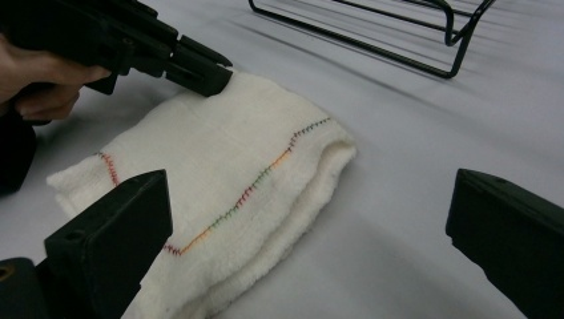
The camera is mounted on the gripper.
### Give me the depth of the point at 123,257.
67mm

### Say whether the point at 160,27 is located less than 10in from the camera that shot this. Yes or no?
yes

